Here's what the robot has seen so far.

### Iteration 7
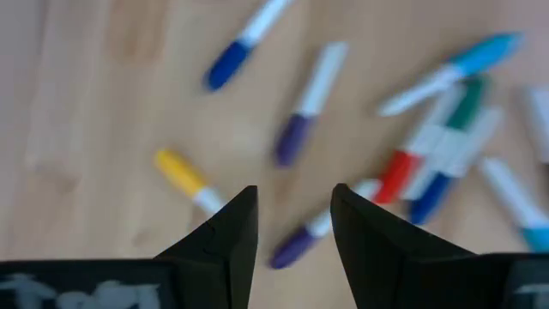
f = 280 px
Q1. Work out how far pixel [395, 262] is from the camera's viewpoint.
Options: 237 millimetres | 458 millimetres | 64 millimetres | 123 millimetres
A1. 64 millimetres

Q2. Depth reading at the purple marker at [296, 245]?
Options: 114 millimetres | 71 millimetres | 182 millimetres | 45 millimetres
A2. 182 millimetres


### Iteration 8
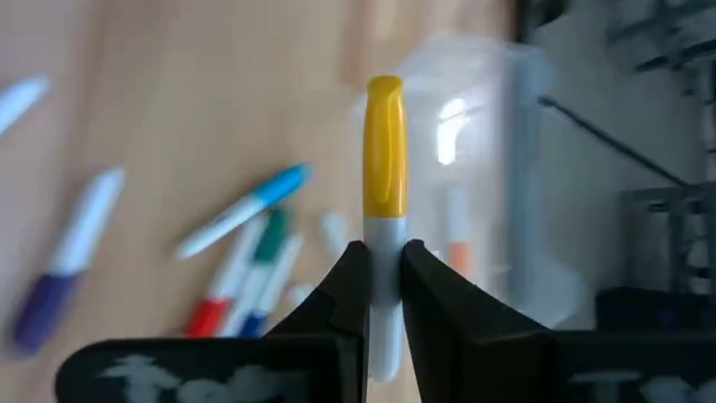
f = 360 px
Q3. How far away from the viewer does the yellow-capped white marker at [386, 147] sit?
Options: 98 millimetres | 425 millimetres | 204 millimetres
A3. 98 millimetres

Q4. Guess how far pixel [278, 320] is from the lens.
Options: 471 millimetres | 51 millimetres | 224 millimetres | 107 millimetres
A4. 224 millimetres

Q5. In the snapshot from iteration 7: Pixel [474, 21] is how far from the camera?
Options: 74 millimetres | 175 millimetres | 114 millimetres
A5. 175 millimetres

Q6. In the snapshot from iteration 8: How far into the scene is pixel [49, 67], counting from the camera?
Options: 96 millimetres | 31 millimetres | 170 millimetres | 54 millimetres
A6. 170 millimetres

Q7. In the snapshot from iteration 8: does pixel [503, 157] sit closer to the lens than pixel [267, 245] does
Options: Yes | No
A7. No

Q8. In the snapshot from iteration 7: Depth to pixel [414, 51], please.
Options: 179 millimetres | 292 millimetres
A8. 179 millimetres

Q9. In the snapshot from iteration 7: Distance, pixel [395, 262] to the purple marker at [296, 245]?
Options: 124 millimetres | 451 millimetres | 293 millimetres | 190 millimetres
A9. 124 millimetres

